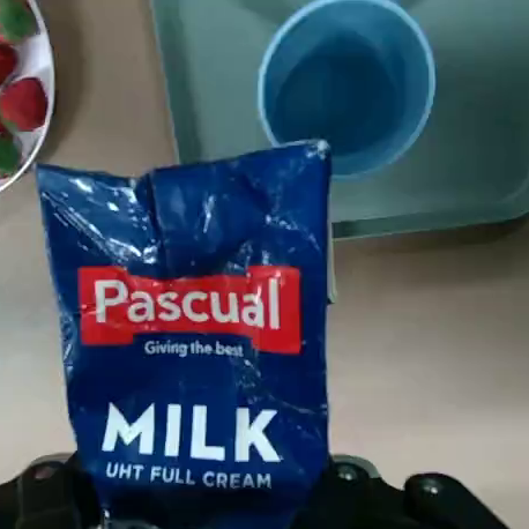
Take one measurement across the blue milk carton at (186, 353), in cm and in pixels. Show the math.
Real size ≈ 6.1 cm
Edge pixels: (63, 364), (324, 341)
Size in pixels = √((324 - 63)² + (364 - 341)²) = 262 px
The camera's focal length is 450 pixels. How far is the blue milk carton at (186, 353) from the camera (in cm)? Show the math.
Distance = focal length · real size / size in pixels = 450 · 6.1 / 262 = 10.5 cm
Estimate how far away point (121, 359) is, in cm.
10.4
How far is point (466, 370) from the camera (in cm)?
36.0
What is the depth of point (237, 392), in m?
0.103
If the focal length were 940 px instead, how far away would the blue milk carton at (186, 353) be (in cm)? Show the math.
Distance = focal length · real size / size in pixels = 940 · 6.1 / 262 = 21.9 cm
